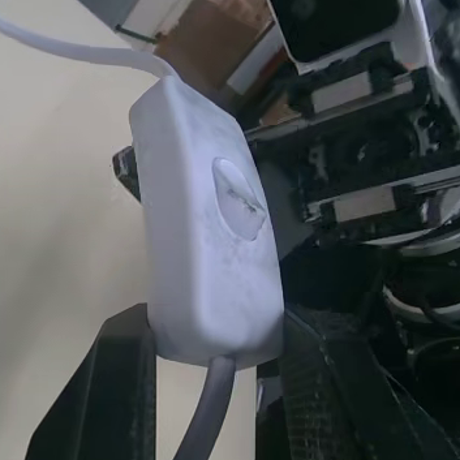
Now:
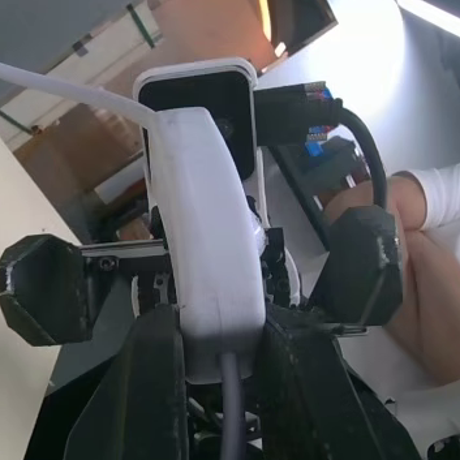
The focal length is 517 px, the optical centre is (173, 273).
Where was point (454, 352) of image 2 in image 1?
out of view
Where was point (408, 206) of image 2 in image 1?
out of view
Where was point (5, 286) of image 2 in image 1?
moved
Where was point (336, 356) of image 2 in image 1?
on the gripper
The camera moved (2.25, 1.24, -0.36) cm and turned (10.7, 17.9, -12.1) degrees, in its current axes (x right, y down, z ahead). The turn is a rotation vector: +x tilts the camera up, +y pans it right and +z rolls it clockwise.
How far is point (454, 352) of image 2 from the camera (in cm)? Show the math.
Match in image 1: out of view, so can't triangulate
Depth by eye: about 79.8 cm
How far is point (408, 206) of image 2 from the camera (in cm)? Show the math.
Match in image 1: out of view, so can't triangulate
Depth by eye: about 87.8 cm
